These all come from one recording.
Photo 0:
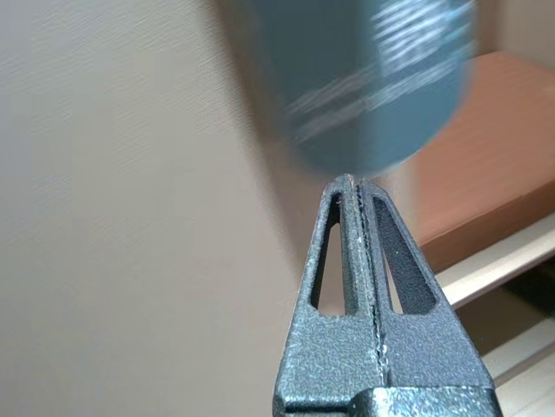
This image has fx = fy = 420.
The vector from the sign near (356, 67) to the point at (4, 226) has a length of 176 millimetres.
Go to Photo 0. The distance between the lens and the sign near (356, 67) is 154 millimetres.
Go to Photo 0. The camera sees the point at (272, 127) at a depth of 220 millimetres.
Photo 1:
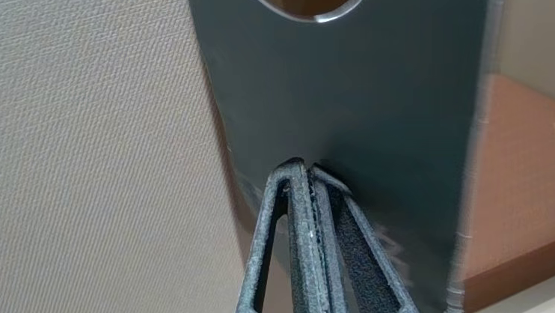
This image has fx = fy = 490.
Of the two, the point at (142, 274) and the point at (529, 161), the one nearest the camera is the point at (142, 274).
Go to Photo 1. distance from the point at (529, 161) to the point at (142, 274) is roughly 716 millimetres
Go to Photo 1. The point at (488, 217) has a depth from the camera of 673 millimetres.
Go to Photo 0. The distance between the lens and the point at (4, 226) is 205 millimetres.
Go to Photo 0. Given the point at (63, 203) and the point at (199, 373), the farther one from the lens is the point at (199, 373).
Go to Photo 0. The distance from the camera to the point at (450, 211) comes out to 591 millimetres.
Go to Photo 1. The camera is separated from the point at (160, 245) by 210 millimetres.
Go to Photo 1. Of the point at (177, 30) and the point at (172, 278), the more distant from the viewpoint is the point at (172, 278).
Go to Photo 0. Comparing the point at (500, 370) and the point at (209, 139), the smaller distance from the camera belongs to the point at (209, 139).
